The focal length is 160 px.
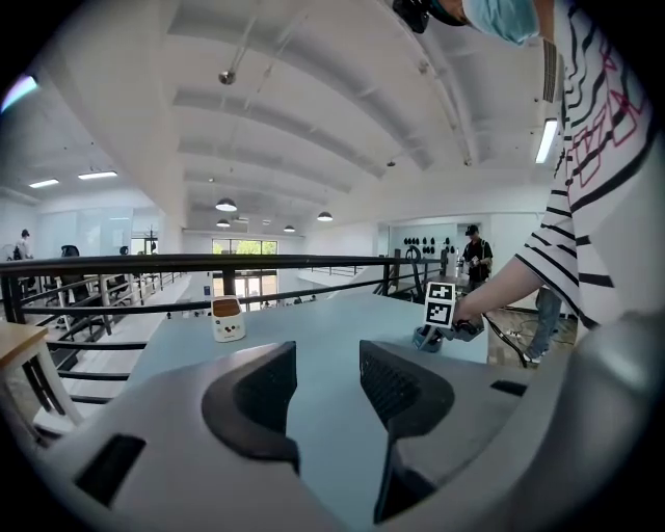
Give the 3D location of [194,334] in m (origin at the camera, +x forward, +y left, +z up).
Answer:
(0.405, 0.461, -0.229)

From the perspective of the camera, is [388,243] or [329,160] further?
[388,243]

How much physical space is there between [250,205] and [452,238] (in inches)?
286.73

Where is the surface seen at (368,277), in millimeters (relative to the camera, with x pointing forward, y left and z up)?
(3686, -876, -283)

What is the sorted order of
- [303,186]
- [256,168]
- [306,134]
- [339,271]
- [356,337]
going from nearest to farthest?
[356,337] < [306,134] < [256,168] < [303,186] < [339,271]

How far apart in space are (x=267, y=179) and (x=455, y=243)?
257.73 inches

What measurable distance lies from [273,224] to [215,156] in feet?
11.449

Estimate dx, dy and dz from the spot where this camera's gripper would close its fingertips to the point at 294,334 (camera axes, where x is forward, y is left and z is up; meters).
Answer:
(0.398, 0.136, -0.181)

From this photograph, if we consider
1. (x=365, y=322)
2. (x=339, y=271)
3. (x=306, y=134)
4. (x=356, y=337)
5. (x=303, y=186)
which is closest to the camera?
(x=356, y=337)

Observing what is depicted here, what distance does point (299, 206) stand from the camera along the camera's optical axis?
6550mm

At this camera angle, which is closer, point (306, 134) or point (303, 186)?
point (306, 134)

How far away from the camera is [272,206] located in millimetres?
5895

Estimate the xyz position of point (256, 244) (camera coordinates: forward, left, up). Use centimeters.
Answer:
(600.4, 307.9, 87.7)

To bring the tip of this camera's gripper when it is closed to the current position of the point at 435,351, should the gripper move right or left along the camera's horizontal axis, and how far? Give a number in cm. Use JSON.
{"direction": "right", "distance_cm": 30.0}

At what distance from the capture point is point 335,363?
367 mm

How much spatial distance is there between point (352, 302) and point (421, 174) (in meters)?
4.951

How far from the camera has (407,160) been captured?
3.618 metres

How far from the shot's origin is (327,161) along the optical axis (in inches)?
162.82

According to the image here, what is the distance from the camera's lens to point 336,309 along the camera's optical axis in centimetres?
78.7

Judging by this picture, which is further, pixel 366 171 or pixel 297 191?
pixel 297 191

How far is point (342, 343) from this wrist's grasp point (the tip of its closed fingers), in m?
0.403

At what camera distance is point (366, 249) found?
18.386 ft

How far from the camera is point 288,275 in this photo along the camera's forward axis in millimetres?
7765

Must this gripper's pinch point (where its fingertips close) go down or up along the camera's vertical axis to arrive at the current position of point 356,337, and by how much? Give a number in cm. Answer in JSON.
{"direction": "down", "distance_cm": 18.9}

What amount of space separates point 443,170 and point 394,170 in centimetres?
149.4

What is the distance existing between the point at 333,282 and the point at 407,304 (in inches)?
227.98

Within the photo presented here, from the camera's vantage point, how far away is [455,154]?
2.813 meters
